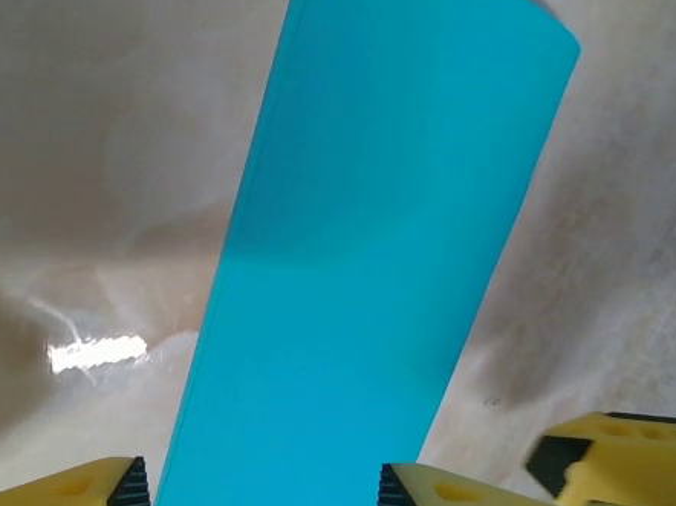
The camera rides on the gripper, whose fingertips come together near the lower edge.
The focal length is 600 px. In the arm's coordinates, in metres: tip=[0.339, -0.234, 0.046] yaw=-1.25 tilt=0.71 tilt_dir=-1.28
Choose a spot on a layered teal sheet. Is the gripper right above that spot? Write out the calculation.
Layered teal sheet: at (419, 74)
Spot straight below the gripper: (157, 391)
Gap right in the image ~ 0.067 m
Gap up in the image ~ 0.053 m
Image right, in the arm's axes = (cos(yaw), sin(yaw)) = (cos(-1.25), sin(-1.25)) = (0.315, -0.949)
Image up, in the arm's axes = (-sin(yaw), cos(yaw)) = (0.949, 0.315)
Move = gap right * image right + gap up * image up = 0.067 * (0.315, -0.949) + 0.053 * (0.949, 0.315) = (0.071, -0.047) m
Goal = tip + move = (0.339, -0.234) + (0.071, -0.047) = (0.410, -0.281) m
Length of the move = sqrt(0.071**2 + (-0.047)**2) = 0.085 m
Lined up (within 0.02 m)? 0.085 >= 0.02, so no
